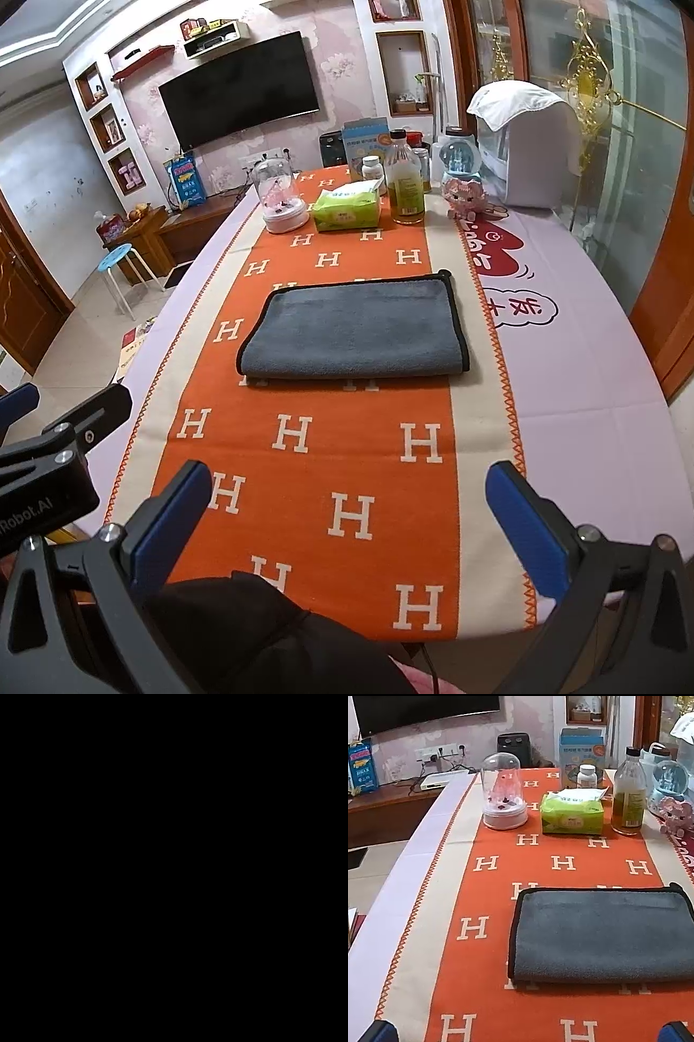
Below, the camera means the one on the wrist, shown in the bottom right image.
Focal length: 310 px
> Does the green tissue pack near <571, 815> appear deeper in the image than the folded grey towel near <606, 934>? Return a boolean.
true
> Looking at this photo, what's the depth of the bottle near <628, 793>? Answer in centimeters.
63.0 cm
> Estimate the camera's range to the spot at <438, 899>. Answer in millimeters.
546 mm
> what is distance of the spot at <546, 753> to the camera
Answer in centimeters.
229.5 cm
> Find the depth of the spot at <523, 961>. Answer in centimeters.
38.0 cm
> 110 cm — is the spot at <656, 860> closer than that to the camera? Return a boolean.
true
